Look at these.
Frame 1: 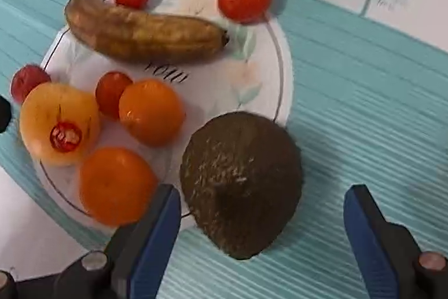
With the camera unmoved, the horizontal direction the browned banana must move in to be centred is right.
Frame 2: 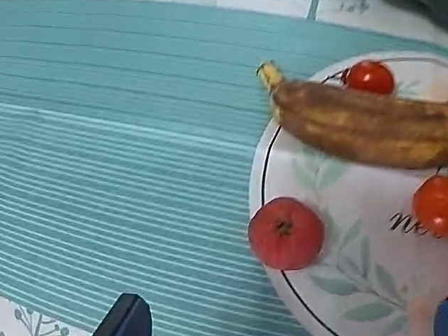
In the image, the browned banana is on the right.
